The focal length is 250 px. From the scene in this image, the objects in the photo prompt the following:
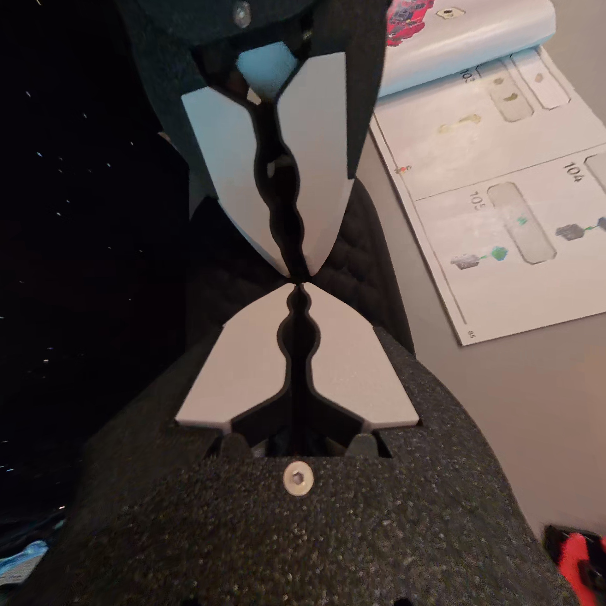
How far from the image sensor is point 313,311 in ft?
0.34

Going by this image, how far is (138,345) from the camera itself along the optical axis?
0.17m

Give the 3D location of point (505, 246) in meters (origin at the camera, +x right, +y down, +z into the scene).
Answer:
(0.117, -0.033, 0.147)

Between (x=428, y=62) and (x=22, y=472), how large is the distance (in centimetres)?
38.6

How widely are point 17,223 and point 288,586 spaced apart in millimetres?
177

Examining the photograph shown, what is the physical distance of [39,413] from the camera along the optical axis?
145mm

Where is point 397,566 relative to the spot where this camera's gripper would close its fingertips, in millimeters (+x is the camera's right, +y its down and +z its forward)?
(16, 50, -105)

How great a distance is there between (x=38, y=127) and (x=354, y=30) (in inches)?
6.16

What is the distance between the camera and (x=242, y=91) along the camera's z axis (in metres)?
0.11

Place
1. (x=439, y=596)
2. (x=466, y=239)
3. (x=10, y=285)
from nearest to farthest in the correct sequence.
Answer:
(x=439, y=596) → (x=10, y=285) → (x=466, y=239)

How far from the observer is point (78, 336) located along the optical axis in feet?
0.48

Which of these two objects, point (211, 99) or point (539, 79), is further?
point (539, 79)

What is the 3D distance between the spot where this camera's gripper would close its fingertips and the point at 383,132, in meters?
0.13

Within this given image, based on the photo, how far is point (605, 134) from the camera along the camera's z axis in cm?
15.4

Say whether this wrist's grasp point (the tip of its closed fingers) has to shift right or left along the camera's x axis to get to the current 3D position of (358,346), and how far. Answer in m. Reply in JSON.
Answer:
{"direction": "right", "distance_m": 0.021}

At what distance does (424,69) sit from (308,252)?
16.4 centimetres

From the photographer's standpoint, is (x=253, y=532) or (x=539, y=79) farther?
(x=539, y=79)

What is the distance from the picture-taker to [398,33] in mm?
188

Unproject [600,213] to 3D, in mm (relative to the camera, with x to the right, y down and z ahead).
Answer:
(167, -50, 143)

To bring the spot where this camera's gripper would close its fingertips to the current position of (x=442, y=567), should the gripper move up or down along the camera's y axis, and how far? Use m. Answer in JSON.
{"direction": "down", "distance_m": 0.050}

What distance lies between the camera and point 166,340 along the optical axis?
0.601 feet

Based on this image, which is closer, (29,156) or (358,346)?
(358,346)

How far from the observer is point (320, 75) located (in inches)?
3.57

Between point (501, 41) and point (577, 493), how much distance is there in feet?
0.87

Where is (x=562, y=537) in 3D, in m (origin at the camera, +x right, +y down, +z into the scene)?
(0.110, 0.100, 0.108)

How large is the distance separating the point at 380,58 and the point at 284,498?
129 mm

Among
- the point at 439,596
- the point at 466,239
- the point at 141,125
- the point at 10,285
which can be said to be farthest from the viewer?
the point at 141,125
